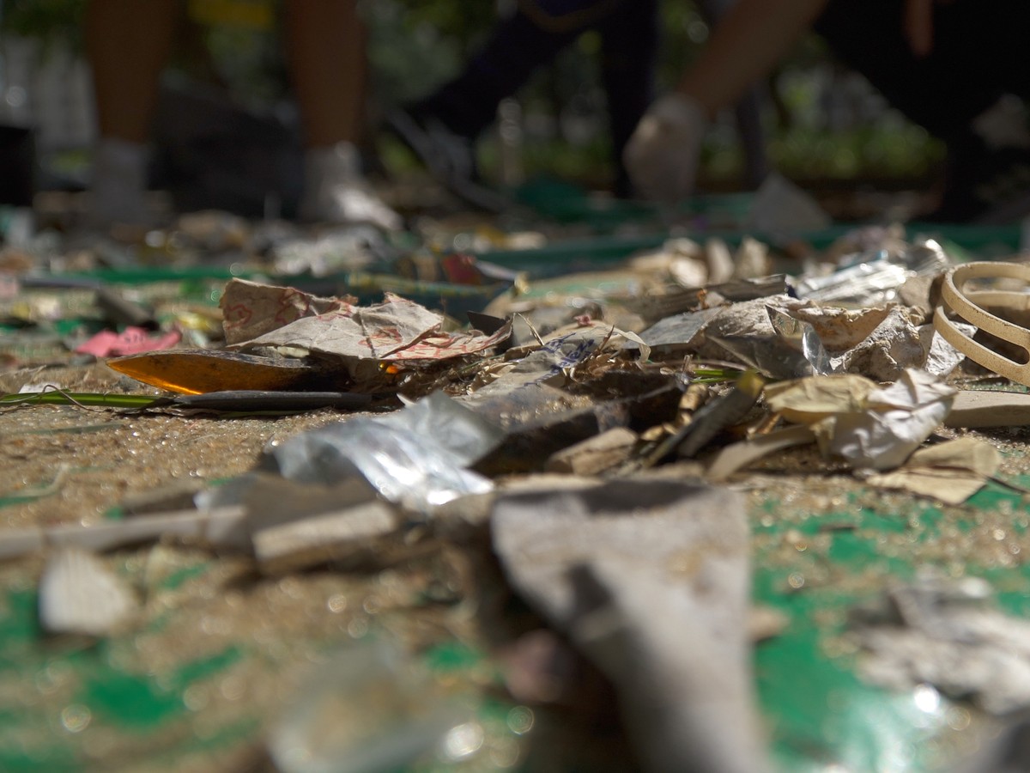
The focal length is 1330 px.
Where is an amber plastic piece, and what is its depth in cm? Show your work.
Pixel: (213, 372)
Opposite edges: (106, 363), (318, 374)
Size in the image = √((318 − 106)² + (374 − 363)²) = 212 px
Actual size ≈ 4.6 cm
Distance from the camera = focal length × actual size ÷ size in the image = 1330 × 4.6 ÷ 212 = 28.9 cm
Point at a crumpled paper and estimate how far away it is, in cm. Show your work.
Pixel: (341, 326)
Opposite edges: (220, 307), (505, 337)
Size in the image = √((505 − 220)² + (337 − 307)²) = 287 px
Actual size ≈ 6.5 cm
Distance from the camera = focal length × actual size ÷ size in the image = 1330 × 6.5 ÷ 287 = 30.1 cm
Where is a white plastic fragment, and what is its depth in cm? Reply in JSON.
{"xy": [965, 648], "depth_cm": 18.6}
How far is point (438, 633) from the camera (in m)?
0.188
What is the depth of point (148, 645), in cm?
18.4
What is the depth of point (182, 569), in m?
0.200
